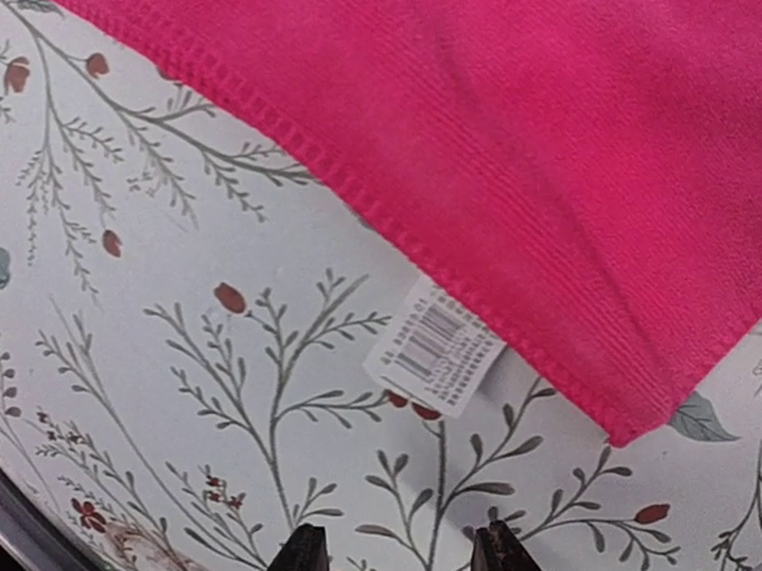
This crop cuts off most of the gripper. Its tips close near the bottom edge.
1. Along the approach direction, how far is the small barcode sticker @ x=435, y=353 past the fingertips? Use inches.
1.1 inches
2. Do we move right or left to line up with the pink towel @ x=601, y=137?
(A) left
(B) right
B
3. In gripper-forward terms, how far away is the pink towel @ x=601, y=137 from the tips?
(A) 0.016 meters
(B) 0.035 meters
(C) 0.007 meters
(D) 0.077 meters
B
